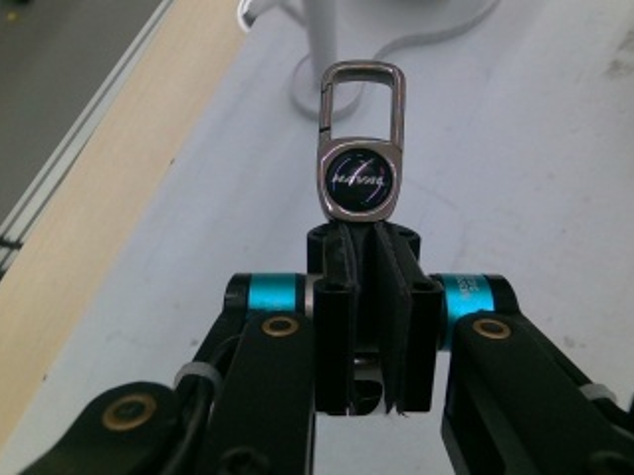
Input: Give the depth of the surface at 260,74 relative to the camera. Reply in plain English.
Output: I'd say 36.4 centimeters.
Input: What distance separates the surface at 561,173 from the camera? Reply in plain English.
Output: It's roughly 33.8 centimeters from the lens.
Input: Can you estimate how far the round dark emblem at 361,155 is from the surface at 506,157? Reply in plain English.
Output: Approximately 26.0 centimeters.
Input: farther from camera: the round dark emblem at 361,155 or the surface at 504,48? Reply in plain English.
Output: The surface at 504,48 is further.
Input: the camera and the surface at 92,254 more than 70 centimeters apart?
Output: no
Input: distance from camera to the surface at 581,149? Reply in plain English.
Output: About 34.0 centimeters from the camera.
